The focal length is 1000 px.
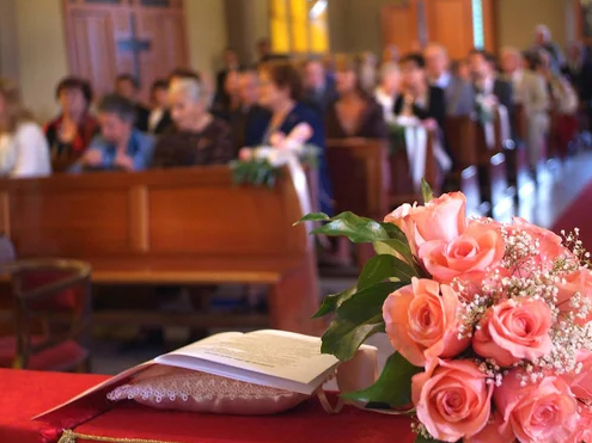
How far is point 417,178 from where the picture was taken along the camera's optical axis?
7138 millimetres

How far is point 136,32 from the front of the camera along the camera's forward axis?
11913 mm

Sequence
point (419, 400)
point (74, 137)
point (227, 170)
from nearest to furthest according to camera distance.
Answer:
point (419, 400), point (227, 170), point (74, 137)

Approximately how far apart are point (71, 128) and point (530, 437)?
6576 millimetres

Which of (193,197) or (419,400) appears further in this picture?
(193,197)

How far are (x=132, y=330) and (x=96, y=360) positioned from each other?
26.4 inches

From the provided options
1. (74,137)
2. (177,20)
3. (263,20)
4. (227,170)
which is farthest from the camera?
(263,20)

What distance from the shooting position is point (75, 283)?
3.44 meters

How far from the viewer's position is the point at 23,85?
10100 mm

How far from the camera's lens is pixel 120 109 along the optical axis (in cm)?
582

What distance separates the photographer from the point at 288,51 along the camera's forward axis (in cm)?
1577

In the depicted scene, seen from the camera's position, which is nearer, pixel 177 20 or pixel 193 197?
pixel 193 197

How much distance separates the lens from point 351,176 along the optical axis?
6616mm

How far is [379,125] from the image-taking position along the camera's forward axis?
7.26 m

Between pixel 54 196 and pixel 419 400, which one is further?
pixel 54 196

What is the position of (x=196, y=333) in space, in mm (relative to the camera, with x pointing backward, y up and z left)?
(-5151, -578, 510)

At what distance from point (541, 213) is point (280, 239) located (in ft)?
14.3

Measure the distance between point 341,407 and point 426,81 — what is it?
24.9 ft

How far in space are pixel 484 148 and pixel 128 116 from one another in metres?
4.20

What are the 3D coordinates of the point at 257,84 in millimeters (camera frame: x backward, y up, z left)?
(-7429, 1020, 284)

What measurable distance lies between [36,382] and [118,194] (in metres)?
3.56

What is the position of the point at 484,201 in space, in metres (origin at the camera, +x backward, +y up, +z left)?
(-9.01, 0.18, -1.71)

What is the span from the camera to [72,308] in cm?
398
